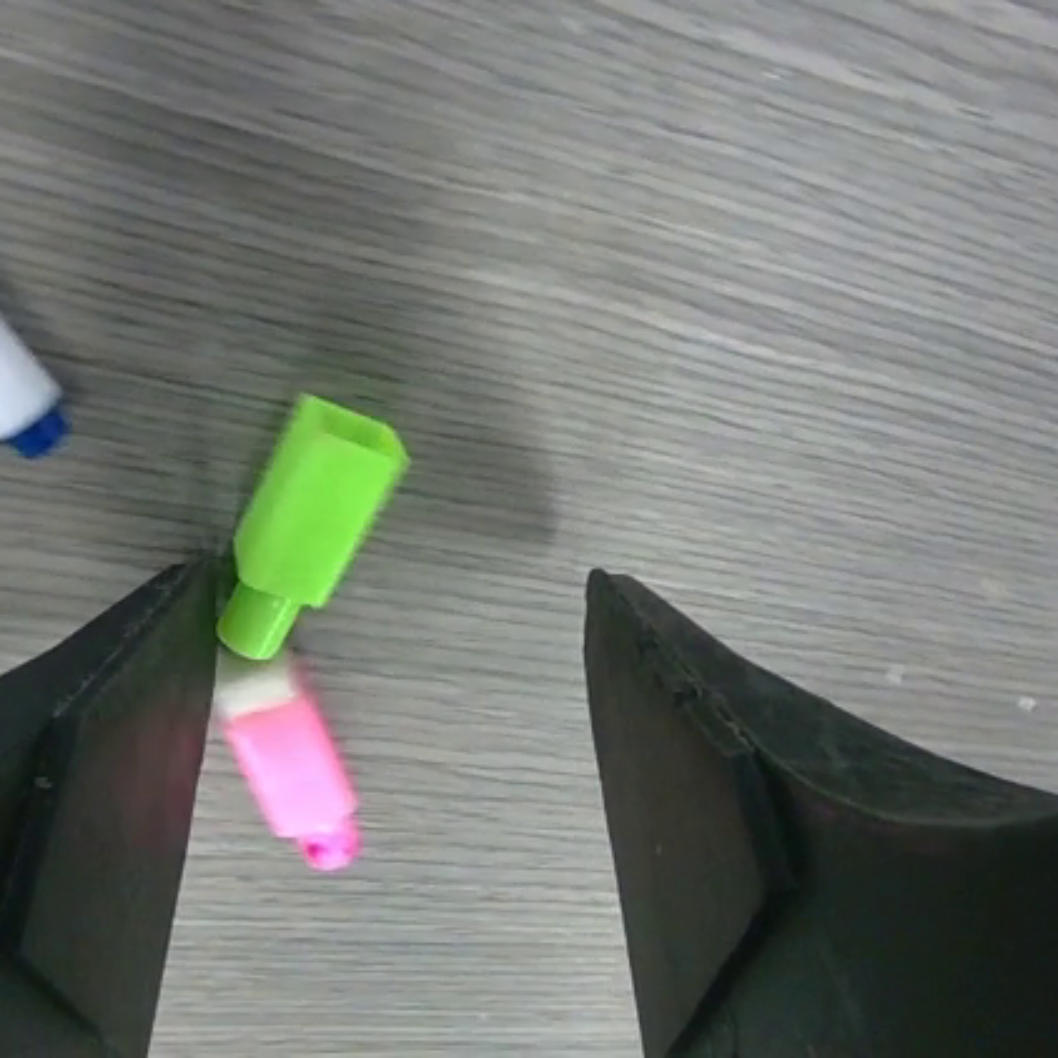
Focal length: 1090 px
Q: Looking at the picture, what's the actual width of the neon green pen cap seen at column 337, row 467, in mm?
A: 15 millimeters
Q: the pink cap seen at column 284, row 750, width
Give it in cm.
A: 1.3 centimeters
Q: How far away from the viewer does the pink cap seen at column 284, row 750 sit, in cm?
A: 15.3 centimeters
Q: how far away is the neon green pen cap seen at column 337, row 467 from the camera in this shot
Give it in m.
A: 0.136 meters
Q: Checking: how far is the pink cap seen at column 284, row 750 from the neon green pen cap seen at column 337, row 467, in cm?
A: 4.4 centimeters
